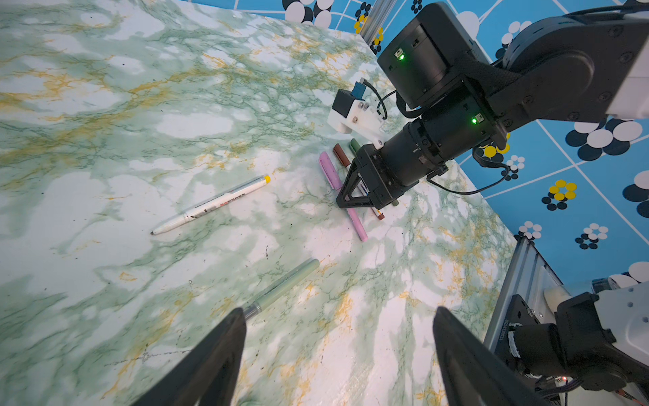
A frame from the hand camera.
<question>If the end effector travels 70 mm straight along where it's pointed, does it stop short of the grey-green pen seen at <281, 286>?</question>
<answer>Yes.</answer>
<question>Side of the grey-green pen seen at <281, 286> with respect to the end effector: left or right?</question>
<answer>Left.</answer>
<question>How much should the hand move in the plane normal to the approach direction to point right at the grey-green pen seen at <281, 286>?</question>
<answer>56 mm to the left / 103 mm down.</answer>
